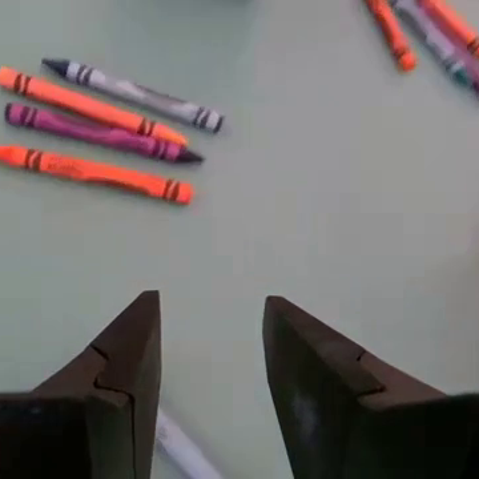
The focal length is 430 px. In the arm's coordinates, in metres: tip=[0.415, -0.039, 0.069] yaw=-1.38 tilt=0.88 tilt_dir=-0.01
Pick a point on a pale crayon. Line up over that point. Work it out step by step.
Pale crayon: pixel (180, 450)
Where the gripper would land: (164, 369)
Gap right in the image ≈ 0.005 m
Gap up in the image ≈ -0.028 m
Image right, in the arm's axes = (cos(yaw), sin(yaw)) = (cos(-1.38), sin(-1.38)) = (0.190, -0.982)
Image up, in the arm's axes = (-sin(yaw), cos(yaw)) = (0.982, 0.190)
Move = gap right × image right + gap up × image up = 0.005 × (0.190, -0.982) + (-0.028) × (0.982, 0.190) = (-0.027, -0.010) m
Target = tip + move = (0.415, -0.039) + (-0.027, -0.010) = (0.388, -0.049) m
Length of the move = √((-0.027)² + (-0.010)²) = 0.029 m
Lined up before moving (within 0.02 m)? 0.029 ≥ 0.02, so no
